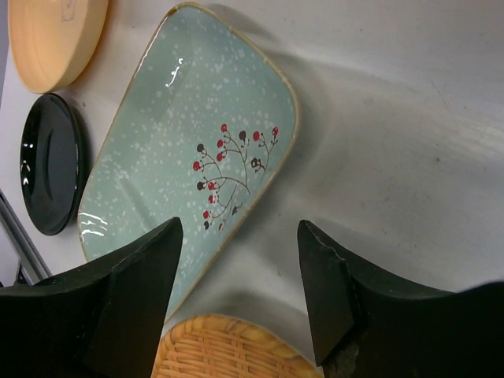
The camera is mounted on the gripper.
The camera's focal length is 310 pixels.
[request] Determine the axial distance between the fingertips and the beige plate at [53, 33].
[reply] around 26.7 centimeters
[request] Is the fingertip distance to the woven plate at [207, 346] shorter than 4 centimeters? Answer yes or no.
[reply] no
